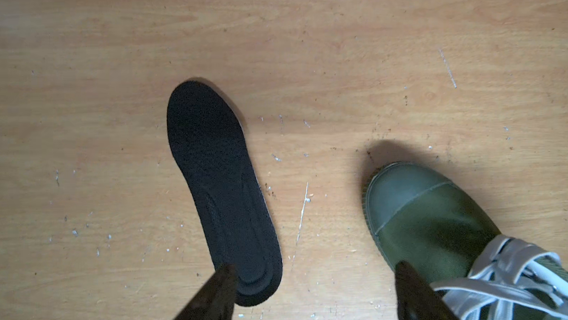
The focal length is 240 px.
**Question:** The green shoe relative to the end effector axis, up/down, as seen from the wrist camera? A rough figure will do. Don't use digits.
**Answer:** Seven centimetres down

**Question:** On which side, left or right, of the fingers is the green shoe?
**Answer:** Right

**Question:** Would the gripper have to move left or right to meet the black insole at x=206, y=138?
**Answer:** Left

